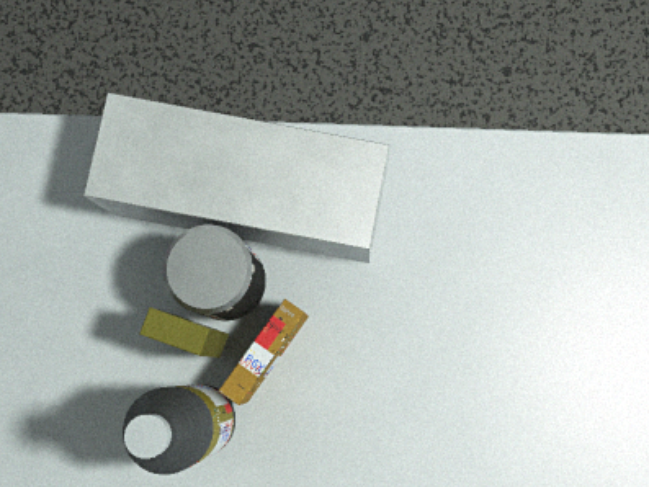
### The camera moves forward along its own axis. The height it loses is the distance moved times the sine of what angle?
82°

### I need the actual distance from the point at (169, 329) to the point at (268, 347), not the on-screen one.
0.09 metres

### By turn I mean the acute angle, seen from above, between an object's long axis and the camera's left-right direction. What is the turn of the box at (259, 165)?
11°

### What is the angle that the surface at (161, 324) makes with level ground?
0°

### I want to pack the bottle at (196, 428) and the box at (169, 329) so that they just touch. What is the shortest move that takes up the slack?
0.03 metres

